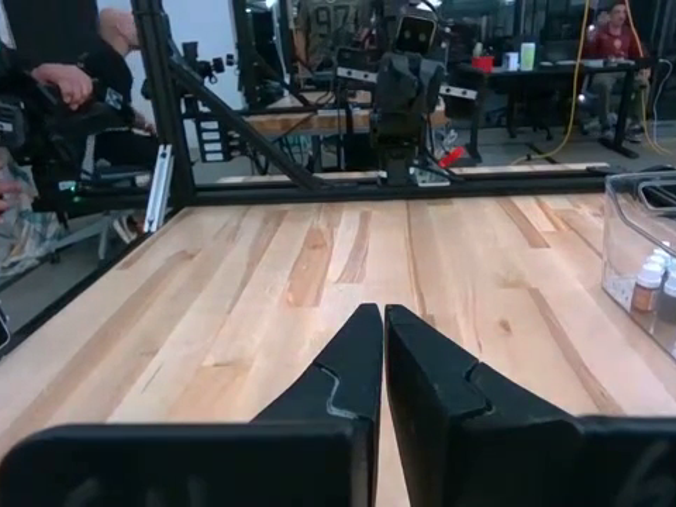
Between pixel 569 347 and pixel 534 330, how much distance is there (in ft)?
0.11

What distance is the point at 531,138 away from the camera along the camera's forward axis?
3.47m

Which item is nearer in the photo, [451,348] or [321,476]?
[321,476]

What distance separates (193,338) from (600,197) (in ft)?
2.03

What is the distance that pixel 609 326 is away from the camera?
395 mm

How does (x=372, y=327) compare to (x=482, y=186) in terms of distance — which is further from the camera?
(x=482, y=186)

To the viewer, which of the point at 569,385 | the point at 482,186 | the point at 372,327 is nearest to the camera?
the point at 372,327

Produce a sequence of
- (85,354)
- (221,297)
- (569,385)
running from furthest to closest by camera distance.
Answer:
(221,297), (85,354), (569,385)

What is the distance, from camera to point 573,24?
316.9cm

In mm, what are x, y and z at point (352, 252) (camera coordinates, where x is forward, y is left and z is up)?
(572, -18, 1)

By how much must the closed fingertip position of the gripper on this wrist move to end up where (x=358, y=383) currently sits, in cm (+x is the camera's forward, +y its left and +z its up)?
(-3.9, 0.9, -0.1)

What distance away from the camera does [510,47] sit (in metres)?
3.13

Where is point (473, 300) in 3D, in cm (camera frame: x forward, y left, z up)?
(45.1, -13.2, -4.6)

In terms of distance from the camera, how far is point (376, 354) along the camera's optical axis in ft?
0.26

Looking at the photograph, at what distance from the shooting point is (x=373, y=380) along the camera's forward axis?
71mm

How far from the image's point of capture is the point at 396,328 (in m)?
0.09

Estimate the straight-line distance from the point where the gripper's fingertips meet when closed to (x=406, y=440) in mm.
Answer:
28

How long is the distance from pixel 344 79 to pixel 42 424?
451 millimetres

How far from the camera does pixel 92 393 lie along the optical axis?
0.36 m

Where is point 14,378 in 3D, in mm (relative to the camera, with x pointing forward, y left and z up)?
(388, 269, -104)

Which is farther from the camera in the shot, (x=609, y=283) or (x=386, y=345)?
(x=609, y=283)

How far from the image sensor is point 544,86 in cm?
335.3

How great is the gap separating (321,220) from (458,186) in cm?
22.9

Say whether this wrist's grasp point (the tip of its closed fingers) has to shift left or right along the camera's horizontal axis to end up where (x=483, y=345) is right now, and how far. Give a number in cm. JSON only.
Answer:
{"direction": "right", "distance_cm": 10.8}

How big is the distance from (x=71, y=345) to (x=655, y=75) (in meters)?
4.23

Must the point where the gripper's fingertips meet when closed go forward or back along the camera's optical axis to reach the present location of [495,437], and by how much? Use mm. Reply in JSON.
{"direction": "back", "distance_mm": 55}

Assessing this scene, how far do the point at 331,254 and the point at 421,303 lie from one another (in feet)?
0.53
